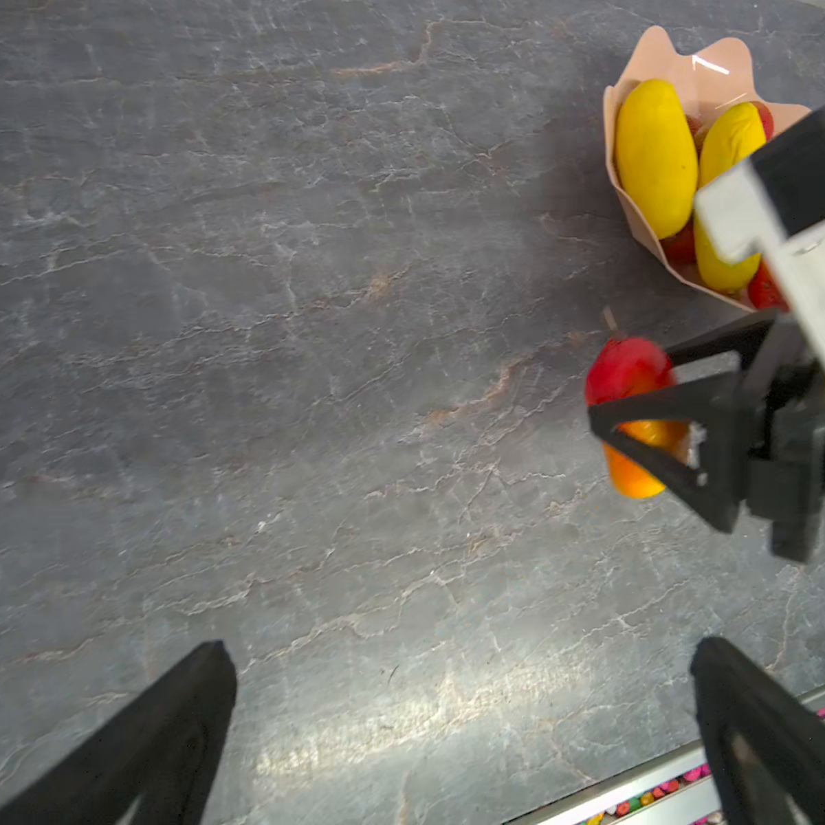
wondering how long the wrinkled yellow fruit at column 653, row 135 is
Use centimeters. Looks like 11.4 cm.
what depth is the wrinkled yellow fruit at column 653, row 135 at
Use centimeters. Around 35.6 cm.
